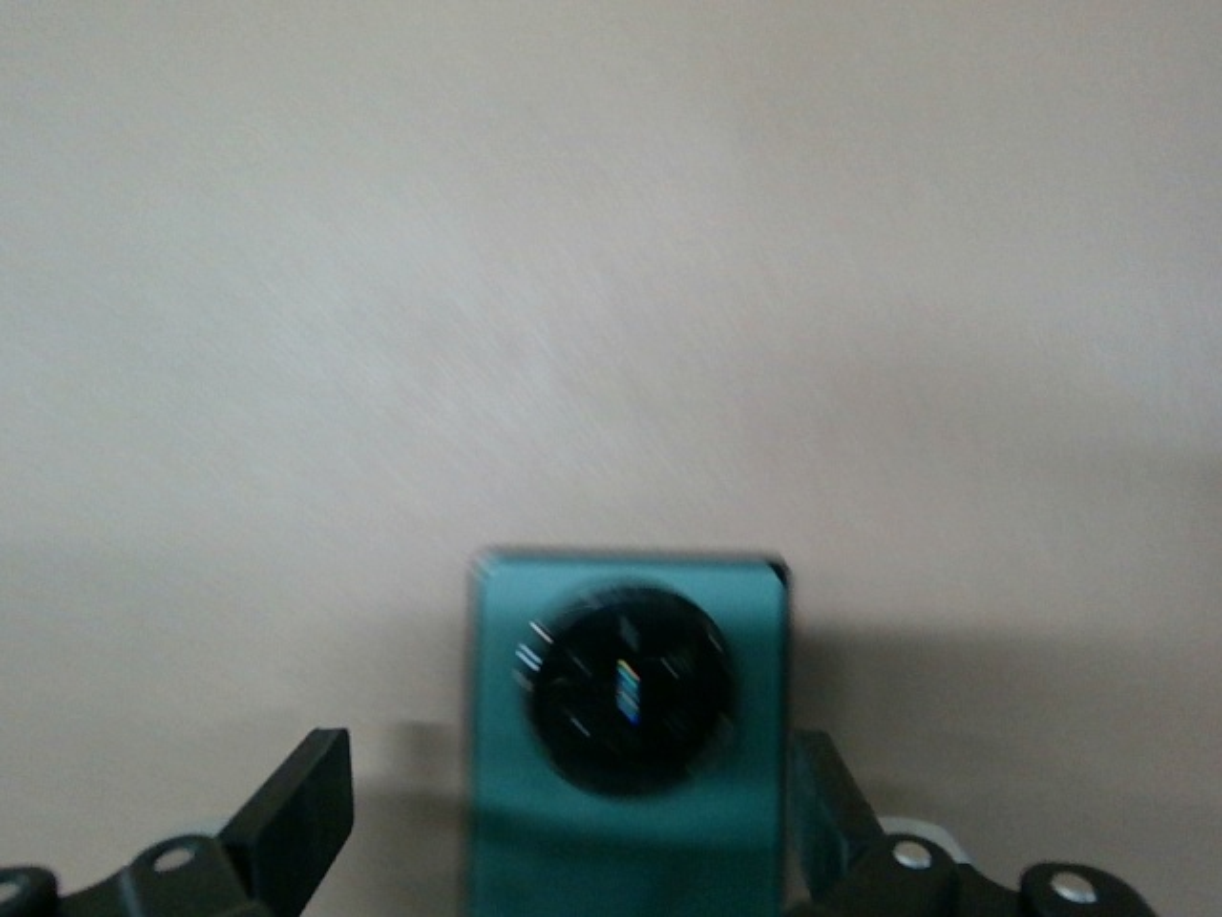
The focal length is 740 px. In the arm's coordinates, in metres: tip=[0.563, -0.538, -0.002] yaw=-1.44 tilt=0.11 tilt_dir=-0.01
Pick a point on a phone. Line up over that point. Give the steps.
Phone: at (568, 812)
Going straight down, the gripper lands at: (570, 746)
Gap right in the image ≈ 0.000 m
Gap up in the image ≈ -0.009 m
Image right, in the arm's axes = (cos(yaw), sin(yaw)) = (cos(-1.44), sin(-1.44)) = (0.130, -0.991)
Image up, in the arm's axes = (-sin(yaw), cos(yaw)) = (0.991, 0.130)
Move = gap right × image right + gap up × image up = 0.000 × (0.130, -0.991) + (-0.009) × (0.991, 0.130) = (-0.009, -0.001) m
Goal = tip + move = (0.563, -0.538) + (-0.009, -0.001) = (0.554, -0.539) m
Distance to move = √((-0.009)² + (-0.001)²) = 0.009 m
Lined up before moving (within 0.02 m)? 0.009 < 0.02, so yes
